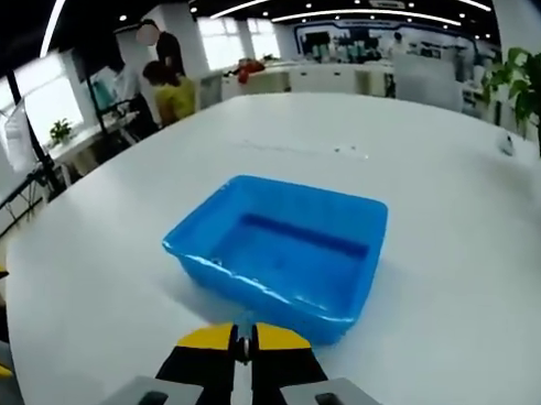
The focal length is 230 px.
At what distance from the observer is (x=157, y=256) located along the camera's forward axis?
0.242 metres

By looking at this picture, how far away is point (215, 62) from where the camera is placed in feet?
14.091

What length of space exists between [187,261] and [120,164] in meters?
0.535

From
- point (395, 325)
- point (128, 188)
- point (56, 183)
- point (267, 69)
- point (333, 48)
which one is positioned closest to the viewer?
point (395, 325)

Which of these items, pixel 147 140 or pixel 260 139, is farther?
pixel 147 140

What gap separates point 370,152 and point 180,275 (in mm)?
359

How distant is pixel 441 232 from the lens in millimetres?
213

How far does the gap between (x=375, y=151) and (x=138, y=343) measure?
0.441 metres

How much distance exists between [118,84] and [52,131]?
1185mm

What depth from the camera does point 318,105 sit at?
706mm

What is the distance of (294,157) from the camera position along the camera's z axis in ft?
1.308

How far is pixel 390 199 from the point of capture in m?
0.272

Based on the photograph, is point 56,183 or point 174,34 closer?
point 56,183

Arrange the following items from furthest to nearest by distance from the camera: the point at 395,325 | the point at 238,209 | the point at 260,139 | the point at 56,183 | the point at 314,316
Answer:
1. the point at 56,183
2. the point at 260,139
3. the point at 238,209
4. the point at 395,325
5. the point at 314,316

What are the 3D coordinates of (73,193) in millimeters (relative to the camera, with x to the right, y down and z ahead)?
(-532, -32, 466)

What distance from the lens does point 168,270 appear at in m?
0.224

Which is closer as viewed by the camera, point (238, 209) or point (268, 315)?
point (268, 315)

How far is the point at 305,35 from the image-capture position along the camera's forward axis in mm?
4216

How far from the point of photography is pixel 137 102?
203.1 cm

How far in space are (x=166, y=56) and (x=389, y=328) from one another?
225.7 centimetres

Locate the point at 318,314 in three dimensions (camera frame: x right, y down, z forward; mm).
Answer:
(29, 62, 119)

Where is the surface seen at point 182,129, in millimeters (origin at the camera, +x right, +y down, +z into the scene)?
(-290, -249, 714)

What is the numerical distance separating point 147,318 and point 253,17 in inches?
249.09
